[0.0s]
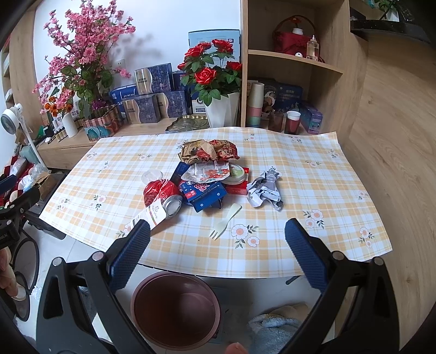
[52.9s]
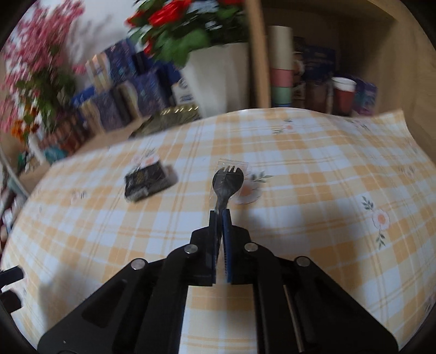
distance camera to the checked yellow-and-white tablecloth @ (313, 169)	20 cm.
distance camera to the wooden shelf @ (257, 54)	26 cm.
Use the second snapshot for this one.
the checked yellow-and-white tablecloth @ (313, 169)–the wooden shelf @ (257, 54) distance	24 cm.
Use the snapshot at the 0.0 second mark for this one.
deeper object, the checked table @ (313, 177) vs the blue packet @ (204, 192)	The checked table.
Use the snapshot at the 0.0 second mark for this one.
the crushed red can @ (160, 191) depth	41 cm.
